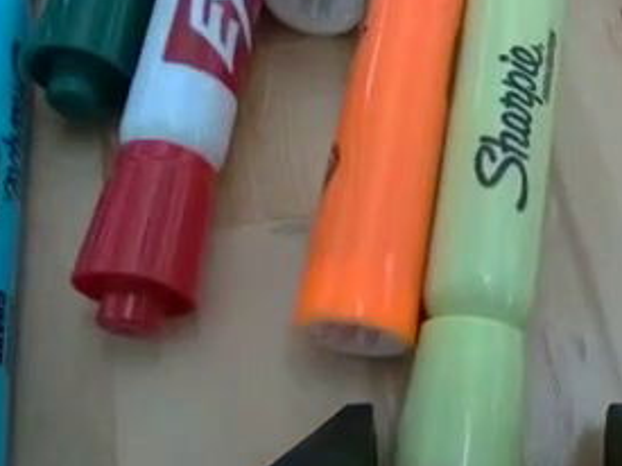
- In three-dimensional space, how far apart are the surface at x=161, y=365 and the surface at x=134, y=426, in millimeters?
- 10 mm.
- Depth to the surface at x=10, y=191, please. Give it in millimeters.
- 125 mm.
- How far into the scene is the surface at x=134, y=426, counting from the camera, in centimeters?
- 11.6 cm.
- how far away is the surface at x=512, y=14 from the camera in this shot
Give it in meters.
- 0.120 m.
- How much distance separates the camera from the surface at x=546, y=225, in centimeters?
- 12.3 cm.
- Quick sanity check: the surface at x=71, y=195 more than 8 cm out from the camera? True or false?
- True.
